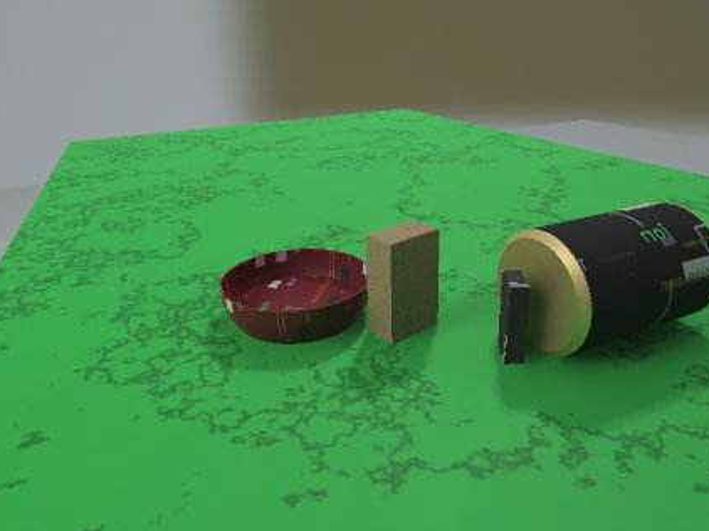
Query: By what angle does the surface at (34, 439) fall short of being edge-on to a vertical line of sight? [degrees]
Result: 90
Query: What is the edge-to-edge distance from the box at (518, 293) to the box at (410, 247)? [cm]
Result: 4.3
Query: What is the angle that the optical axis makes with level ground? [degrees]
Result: 23
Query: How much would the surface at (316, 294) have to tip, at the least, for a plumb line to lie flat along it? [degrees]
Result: 90
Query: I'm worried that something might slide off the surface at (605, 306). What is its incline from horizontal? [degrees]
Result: 82
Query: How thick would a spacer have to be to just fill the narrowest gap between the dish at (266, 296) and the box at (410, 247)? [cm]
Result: 0.5
